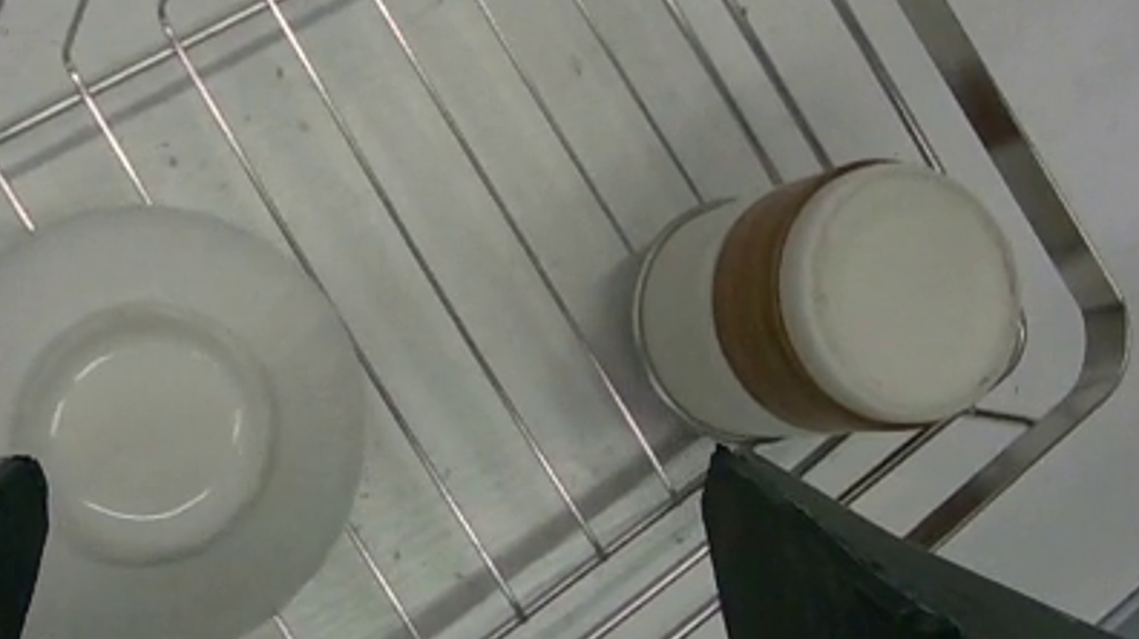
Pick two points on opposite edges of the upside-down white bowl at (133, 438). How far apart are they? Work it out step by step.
True size: about 10.6 cm
Edge pixels: (6, 253), (284, 606)
Size in the image = sqrt((284 - 6)^2 + (606 - 253)^2) = 449 px
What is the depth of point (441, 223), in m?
0.361
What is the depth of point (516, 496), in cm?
35.5
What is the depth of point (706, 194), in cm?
38.9
